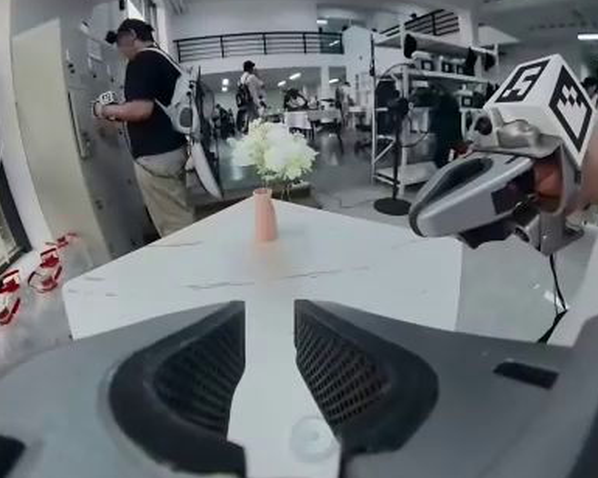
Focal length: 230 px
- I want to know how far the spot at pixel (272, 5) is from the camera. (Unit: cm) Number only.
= 328
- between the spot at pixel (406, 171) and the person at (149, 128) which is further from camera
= spot at pixel (406, 171)
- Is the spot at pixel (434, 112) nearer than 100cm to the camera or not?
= no
